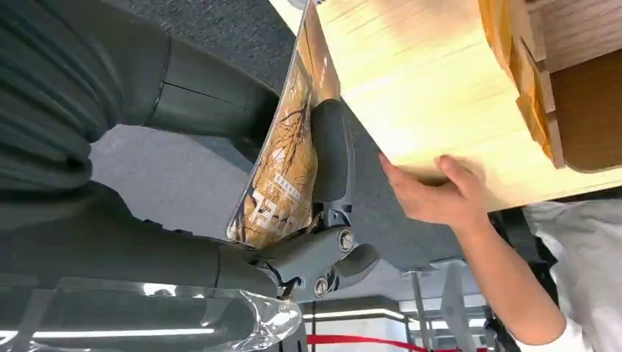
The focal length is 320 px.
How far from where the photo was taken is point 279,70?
127.2cm

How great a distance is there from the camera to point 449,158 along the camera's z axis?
38.7cm

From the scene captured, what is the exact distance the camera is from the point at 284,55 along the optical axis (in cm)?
121.6

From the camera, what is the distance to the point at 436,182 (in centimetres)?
43.2
